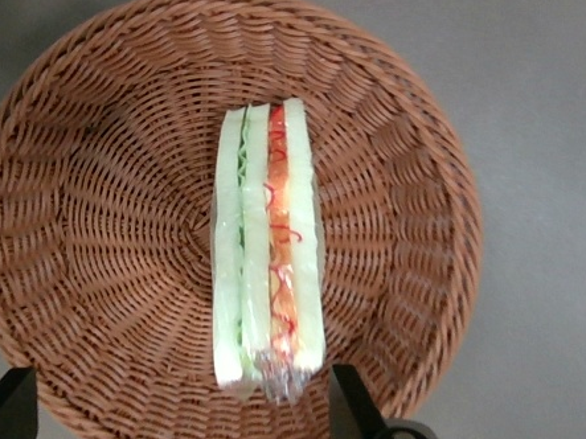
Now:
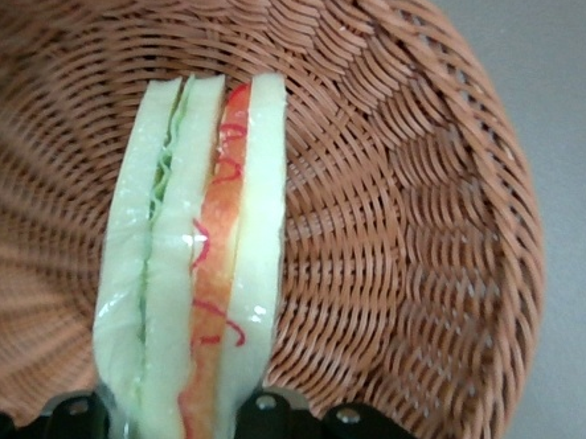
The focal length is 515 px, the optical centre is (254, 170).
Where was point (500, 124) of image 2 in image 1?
[434, 109]
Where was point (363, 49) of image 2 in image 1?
[338, 71]
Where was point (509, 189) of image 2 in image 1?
[447, 151]
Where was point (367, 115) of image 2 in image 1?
[350, 113]
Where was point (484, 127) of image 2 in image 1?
[424, 112]
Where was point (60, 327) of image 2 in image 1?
[156, 290]
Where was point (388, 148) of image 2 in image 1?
[368, 134]
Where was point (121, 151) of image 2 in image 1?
[184, 161]
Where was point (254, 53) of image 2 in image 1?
[266, 81]
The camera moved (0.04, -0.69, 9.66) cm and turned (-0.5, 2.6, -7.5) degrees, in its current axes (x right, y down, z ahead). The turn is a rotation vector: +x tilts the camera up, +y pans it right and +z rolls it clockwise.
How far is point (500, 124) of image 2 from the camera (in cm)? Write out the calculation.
Same point in image 1: (434, 109)
Lens distortion: small
With the camera's turn undone = (434, 109) rotated by (0.5, -2.6, 7.5) degrees = (415, 128)
Disparity in x = 415 - 500 = -85 px
Pixels from centre = 415 - 254 = 161 px
Depth = (focal length × move right - pixels from centre × move ahead) / disparity = (515 × 0.04 - 161 × 9.66) / (-85) = (20.6 - 1555.26) / (-85) = -1534.66 / (-85) = 18.1 cm
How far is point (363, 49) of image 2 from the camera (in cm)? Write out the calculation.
Same point in image 1: (338, 71)
Lens distortion: small
With the camera's turn undone = (338, 71) rotated by (0.5, -2.6, 7.5) degrees = (327, 77)
Disparity in x = 327 - 363 = -36 px
Pixels from centre = 327 - 254 = 73 px
Depth = (focal length × move right - pixels from centre × move ahead) / disparity = (515 × 0.04 - 73 × 9.66) / (-36) = (20.6 - 705.18) / (-36) = -684.58 / (-36) = 19.0 cm
